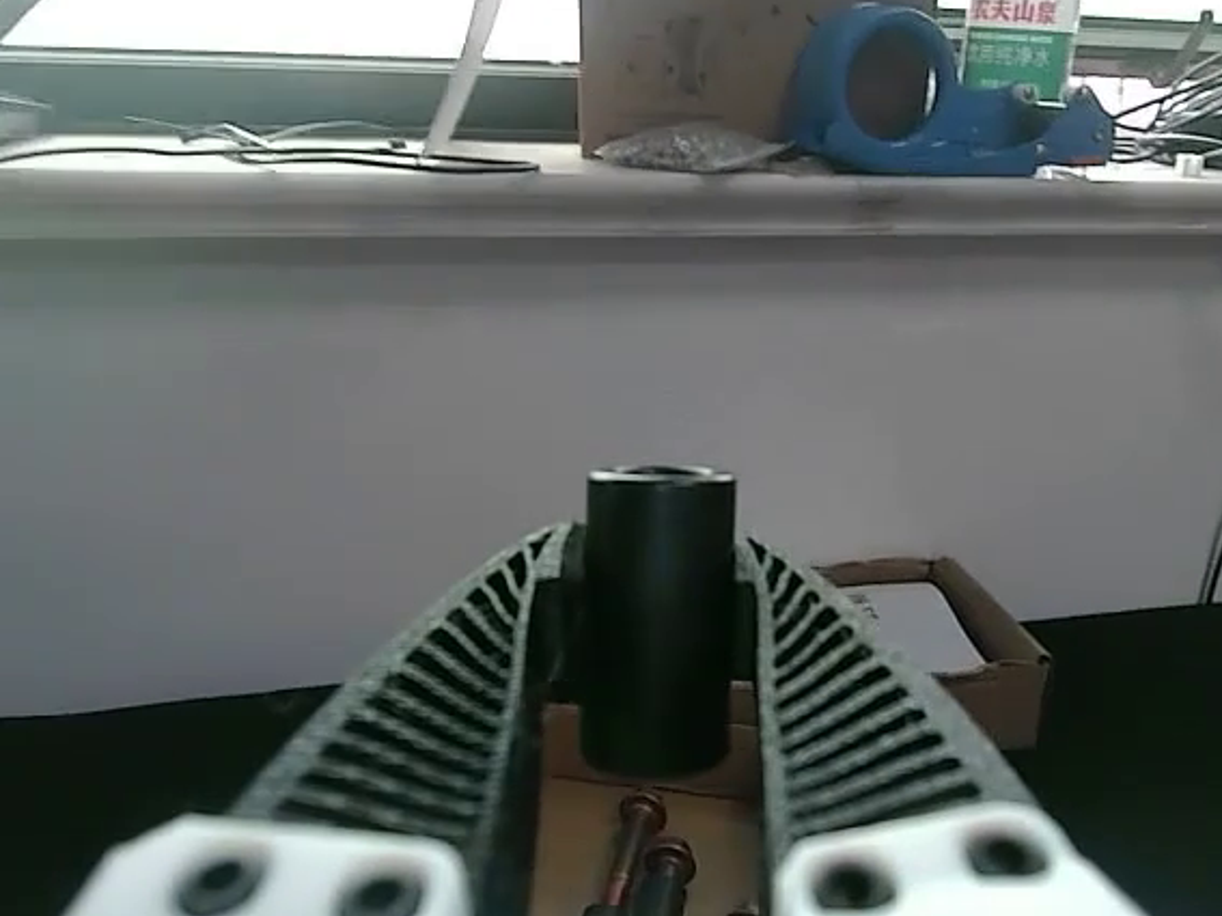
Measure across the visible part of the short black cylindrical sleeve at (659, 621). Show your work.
Physical size ≈ 2.0 cm
Endpoints: (582, 619), (733, 624)
Apparent size = √((733 - 582)² + (624 - 619)²) = 151 px
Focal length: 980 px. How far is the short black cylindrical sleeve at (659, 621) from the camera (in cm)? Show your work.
Depth = focal length × physical size / apparent size = 980 × 2.0 / 151 = 13.0 cm
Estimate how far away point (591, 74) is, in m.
0.484
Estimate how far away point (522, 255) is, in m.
0.475
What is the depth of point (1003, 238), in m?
0.514
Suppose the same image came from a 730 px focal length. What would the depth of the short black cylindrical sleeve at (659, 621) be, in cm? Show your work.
Depth = focal length × physical size / apparent size = 730 × 2.0 / 151 = 9.7 cm
